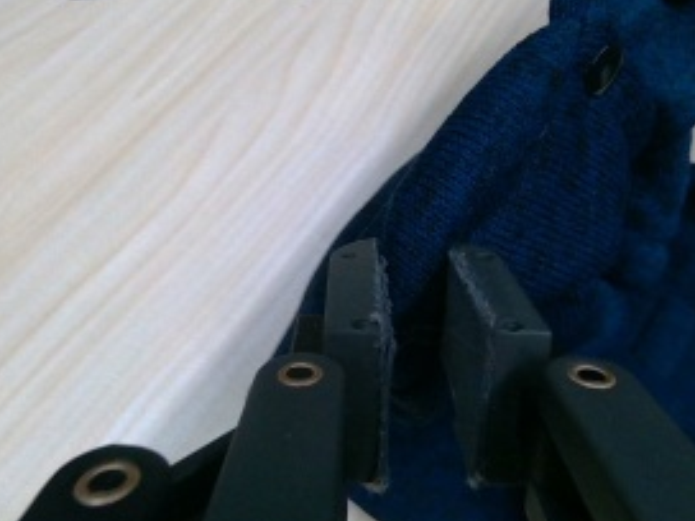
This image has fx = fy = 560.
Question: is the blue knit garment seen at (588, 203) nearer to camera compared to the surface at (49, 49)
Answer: yes

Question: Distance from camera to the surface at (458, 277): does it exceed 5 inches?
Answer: no

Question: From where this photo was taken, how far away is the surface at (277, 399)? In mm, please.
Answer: 68 millimetres

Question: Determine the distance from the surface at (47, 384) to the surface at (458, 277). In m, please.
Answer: 0.192 metres

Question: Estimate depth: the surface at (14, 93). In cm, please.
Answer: 29.0 centimetres

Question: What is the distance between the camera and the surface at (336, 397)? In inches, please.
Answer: 2.7 inches

